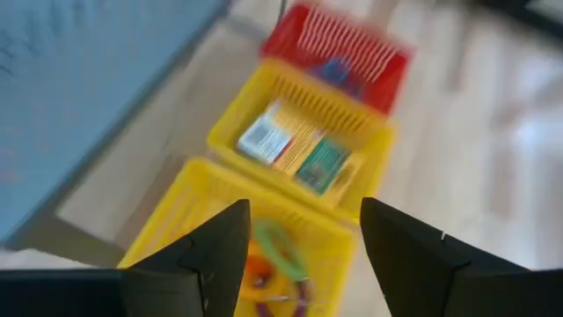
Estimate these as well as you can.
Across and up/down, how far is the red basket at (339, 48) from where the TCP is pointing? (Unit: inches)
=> 2.3 inches right, then 2.6 inches up
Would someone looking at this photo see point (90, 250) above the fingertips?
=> No
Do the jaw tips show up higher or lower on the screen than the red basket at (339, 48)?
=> Lower
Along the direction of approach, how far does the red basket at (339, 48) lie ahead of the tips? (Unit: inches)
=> Approximately 11.5 inches
